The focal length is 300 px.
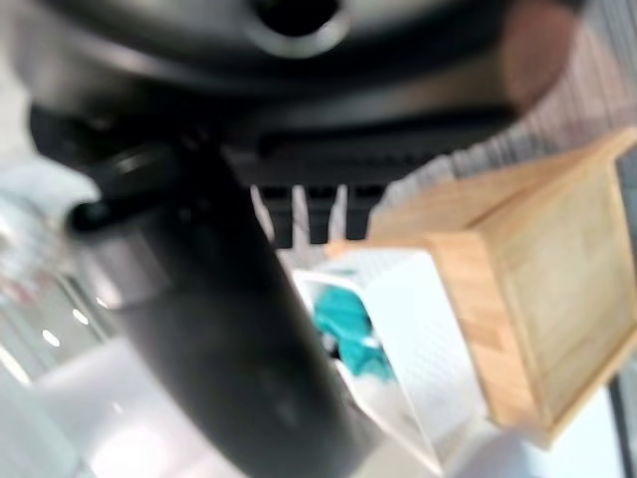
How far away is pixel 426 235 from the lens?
456mm

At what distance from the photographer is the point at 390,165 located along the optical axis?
0.265ft

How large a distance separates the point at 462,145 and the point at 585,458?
97.9cm

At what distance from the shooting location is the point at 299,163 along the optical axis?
7.5 cm

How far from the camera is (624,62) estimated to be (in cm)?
49.3

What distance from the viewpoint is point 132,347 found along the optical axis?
0.069 metres

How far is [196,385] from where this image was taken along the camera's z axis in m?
0.074

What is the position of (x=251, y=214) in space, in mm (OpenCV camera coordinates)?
(-17, -9, 74)

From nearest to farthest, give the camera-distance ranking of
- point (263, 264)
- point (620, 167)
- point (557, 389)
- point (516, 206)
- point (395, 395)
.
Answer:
point (263, 264)
point (516, 206)
point (557, 389)
point (620, 167)
point (395, 395)

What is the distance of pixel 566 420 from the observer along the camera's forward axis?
459 millimetres

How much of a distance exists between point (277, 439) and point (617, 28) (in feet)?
2.535

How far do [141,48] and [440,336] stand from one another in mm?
506

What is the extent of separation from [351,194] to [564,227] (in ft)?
1.532

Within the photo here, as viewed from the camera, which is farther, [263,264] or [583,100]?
[583,100]

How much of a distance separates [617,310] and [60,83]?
72.1cm

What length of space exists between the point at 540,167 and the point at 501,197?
150mm

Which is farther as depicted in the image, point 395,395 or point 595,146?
point 395,395

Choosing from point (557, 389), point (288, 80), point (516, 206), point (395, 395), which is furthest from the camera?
point (395, 395)

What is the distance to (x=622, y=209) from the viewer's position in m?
0.493

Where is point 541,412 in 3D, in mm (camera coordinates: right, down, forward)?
(335, 243, 445)

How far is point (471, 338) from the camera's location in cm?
47.8

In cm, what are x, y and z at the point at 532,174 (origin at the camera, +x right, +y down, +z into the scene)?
(37.1, -13.0, 51.5)

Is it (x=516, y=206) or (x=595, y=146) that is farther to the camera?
(x=595, y=146)
